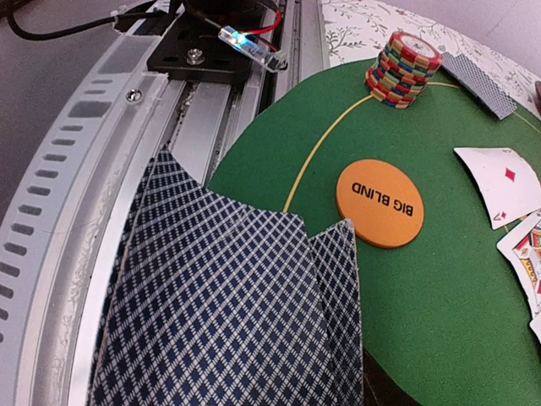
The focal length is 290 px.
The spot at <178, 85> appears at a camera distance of seventeen centimetres.
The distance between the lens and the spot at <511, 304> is twelve centimetres.
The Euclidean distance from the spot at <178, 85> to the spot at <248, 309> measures fifteen centimetres.
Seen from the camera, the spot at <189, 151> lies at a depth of fourteen centimetres.
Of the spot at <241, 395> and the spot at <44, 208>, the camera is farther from the spot at <44, 208>.
